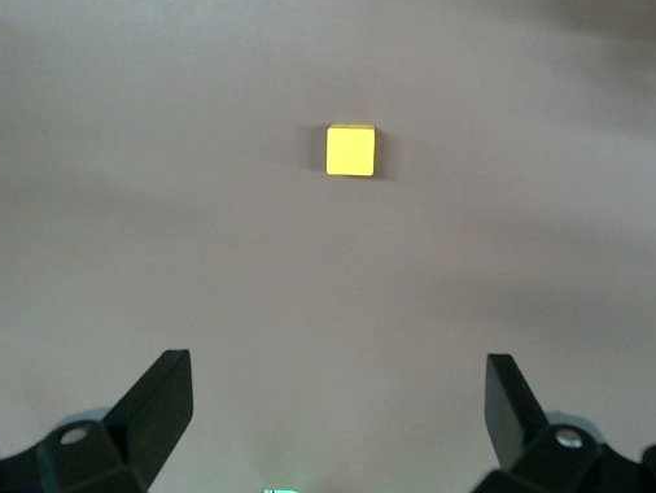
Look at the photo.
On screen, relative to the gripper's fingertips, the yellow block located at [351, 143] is higher.
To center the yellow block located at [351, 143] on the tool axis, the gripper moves 1 cm left and 6 cm up.
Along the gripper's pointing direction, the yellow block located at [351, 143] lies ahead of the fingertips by 37 cm.
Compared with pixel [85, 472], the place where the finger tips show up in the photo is higher.
